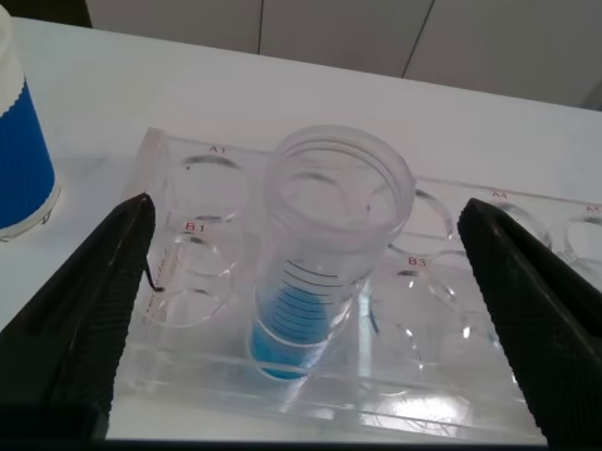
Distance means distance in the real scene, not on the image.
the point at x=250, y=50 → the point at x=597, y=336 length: 109.3 cm
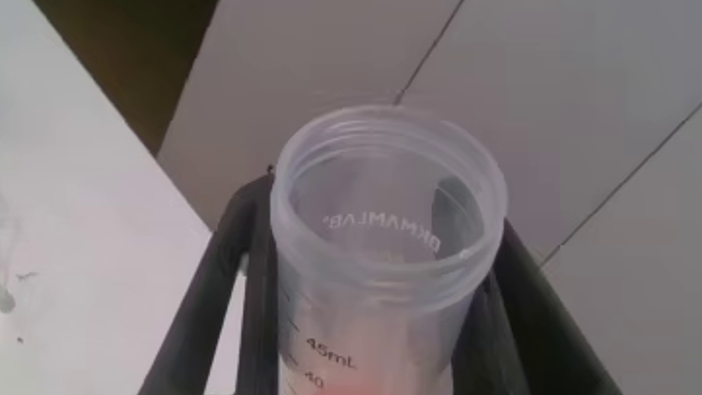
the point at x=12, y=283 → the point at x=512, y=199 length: 88.5 cm
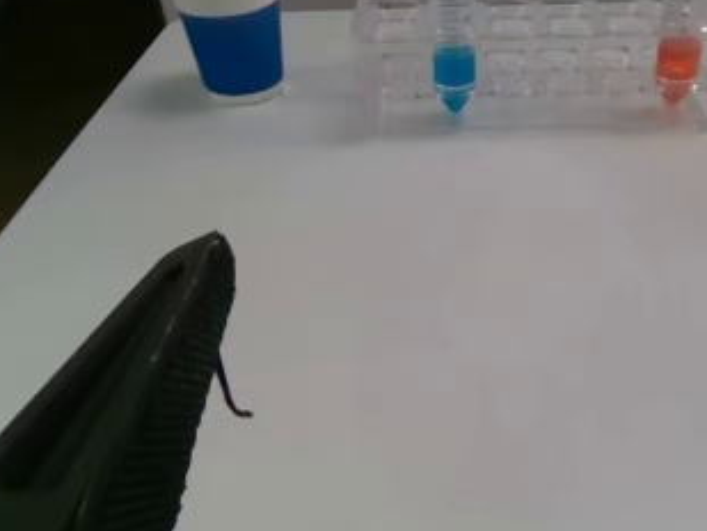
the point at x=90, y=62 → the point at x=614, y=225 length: 249.6 cm
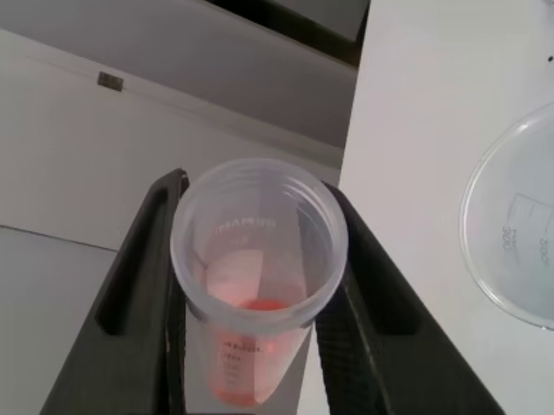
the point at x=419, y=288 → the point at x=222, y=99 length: 87.3 cm
